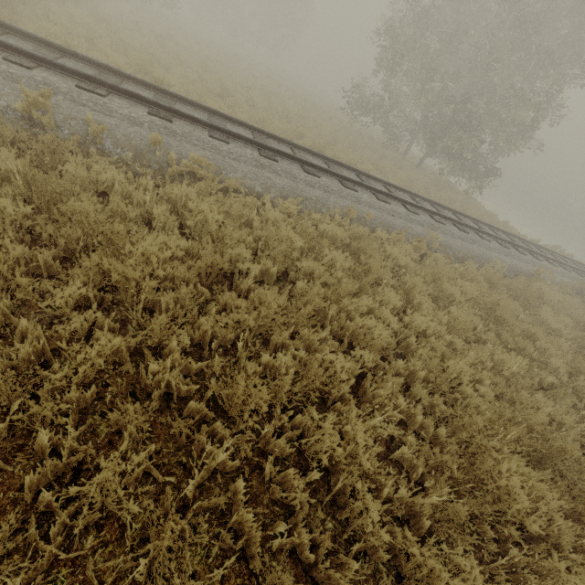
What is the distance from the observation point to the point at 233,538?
243cm

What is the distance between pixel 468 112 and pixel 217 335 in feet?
66.7

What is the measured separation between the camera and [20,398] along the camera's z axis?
91.2 inches

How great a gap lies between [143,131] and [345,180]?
582 cm

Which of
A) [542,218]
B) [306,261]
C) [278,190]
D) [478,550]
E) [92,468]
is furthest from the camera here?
[542,218]

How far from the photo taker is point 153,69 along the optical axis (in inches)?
446

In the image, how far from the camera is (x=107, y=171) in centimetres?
478

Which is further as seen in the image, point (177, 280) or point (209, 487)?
point (177, 280)

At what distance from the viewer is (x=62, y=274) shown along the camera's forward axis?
3221mm

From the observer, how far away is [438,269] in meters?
7.35

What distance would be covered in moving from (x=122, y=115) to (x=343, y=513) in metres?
8.06

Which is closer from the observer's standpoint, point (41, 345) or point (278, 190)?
point (41, 345)

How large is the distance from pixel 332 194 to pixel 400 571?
802 cm

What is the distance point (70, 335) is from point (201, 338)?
1.31 metres

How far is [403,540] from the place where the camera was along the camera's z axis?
105 inches

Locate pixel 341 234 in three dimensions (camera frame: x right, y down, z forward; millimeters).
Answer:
(1110, -1317, 6637)

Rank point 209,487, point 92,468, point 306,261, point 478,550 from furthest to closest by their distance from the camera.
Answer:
point 306,261
point 478,550
point 209,487
point 92,468

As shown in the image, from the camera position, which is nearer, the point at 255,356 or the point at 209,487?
the point at 209,487

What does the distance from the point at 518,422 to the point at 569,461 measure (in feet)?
2.27

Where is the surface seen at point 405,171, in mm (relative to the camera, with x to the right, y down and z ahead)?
(7478, -8022, 19375)

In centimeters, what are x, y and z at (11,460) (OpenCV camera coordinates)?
(-214, 128, 223)

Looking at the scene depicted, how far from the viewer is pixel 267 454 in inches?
119

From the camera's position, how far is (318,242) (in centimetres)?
676
